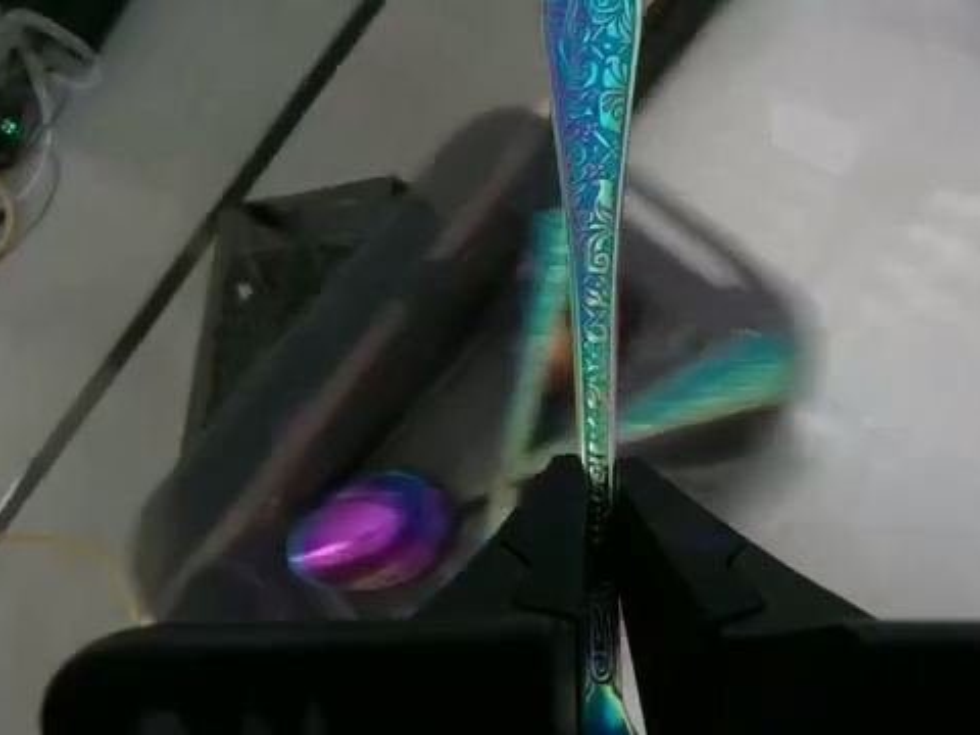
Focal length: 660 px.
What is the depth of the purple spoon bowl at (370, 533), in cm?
27.5
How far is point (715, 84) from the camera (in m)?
0.28
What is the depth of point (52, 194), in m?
1.89
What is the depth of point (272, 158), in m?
1.55
